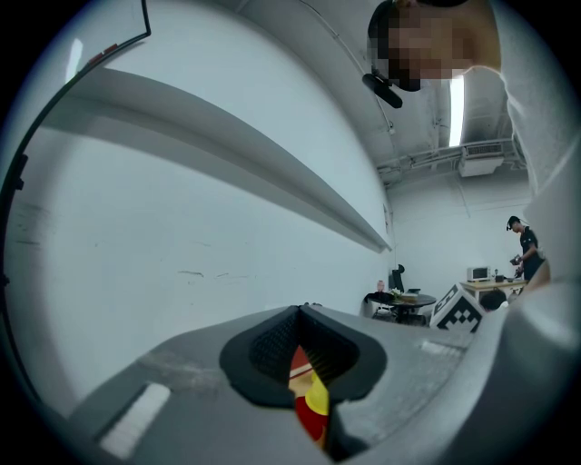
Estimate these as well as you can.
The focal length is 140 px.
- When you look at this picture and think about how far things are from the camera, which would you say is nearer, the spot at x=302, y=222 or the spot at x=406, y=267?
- the spot at x=302, y=222
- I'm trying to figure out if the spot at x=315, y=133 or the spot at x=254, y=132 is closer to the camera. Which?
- the spot at x=254, y=132
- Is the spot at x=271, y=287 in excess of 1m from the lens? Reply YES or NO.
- NO
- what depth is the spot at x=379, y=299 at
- 1.206m
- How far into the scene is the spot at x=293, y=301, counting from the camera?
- 0.653m
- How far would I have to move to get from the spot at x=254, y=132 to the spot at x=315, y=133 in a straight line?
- 0.462m
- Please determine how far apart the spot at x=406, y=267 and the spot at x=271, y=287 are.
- 3.113m
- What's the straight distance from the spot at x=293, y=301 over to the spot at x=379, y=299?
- 1.080m
